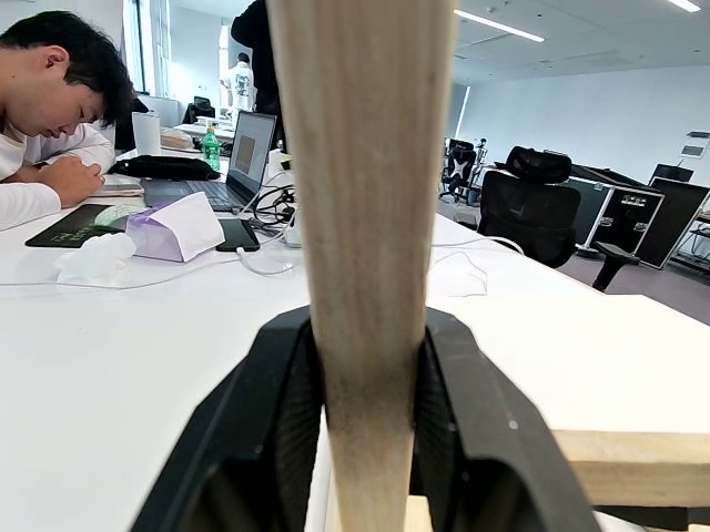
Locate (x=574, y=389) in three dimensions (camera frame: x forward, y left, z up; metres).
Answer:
(0.385, -0.242, -0.114)

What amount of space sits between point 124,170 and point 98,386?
0.98 metres

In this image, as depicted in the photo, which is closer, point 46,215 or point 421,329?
point 421,329

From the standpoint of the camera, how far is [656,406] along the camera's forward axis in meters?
0.38

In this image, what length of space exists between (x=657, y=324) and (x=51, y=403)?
2.727ft

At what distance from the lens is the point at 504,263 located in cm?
79.6

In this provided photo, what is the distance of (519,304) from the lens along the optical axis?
1.922 feet

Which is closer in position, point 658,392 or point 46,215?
point 658,392

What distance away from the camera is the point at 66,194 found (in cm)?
66.0

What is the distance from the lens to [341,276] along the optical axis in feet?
0.21

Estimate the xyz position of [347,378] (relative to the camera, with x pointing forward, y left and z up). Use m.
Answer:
(0.074, 0.003, -0.020)

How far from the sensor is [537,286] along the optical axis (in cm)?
68.4

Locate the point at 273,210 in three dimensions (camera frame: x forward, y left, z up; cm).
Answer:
(87.4, 23.3, 20.8)

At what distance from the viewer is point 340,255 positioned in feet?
0.20

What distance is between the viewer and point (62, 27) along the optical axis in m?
0.66

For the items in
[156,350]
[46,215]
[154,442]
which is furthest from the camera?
[46,215]

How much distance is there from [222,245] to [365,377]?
60.9 centimetres

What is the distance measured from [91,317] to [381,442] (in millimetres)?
418

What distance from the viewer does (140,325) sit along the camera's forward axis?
372 mm

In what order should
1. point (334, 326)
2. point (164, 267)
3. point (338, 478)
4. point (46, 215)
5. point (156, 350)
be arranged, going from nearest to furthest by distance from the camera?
point (334, 326), point (338, 478), point (156, 350), point (164, 267), point (46, 215)

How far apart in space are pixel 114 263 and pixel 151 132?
1001 millimetres

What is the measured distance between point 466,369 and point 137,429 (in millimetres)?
287

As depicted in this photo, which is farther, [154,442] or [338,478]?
[154,442]
